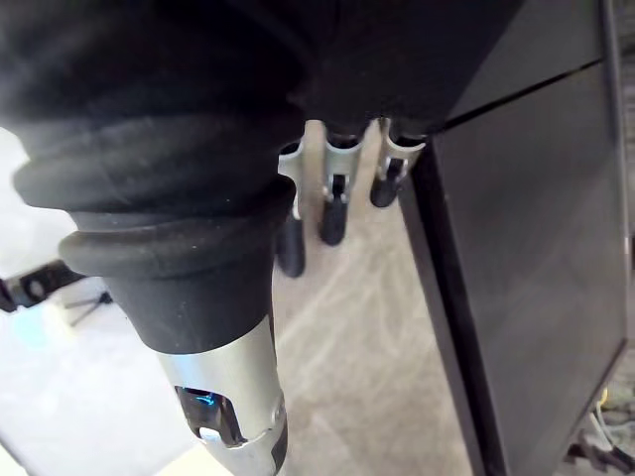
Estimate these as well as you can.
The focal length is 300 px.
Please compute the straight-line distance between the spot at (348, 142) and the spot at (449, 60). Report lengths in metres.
0.058 meters
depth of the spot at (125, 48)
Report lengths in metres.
0.038 meters
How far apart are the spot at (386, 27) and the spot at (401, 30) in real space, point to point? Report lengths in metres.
0.004 meters
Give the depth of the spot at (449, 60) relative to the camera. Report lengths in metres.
0.071 meters
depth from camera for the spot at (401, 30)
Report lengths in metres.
0.062 meters
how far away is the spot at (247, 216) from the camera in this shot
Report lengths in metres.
0.059 meters
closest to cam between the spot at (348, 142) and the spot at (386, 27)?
the spot at (386, 27)
